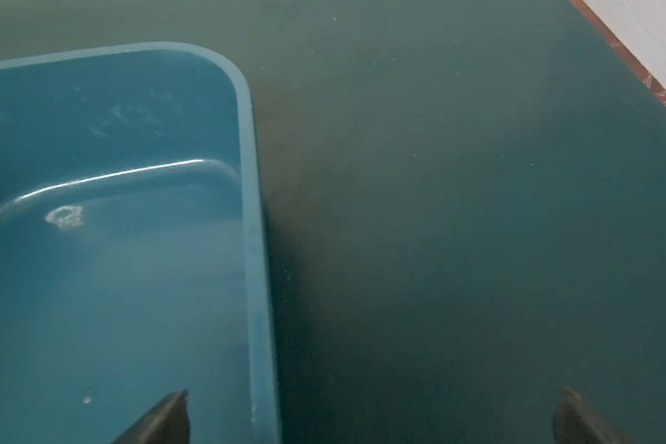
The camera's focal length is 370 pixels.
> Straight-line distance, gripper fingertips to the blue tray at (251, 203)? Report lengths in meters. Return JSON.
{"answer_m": 0.066}
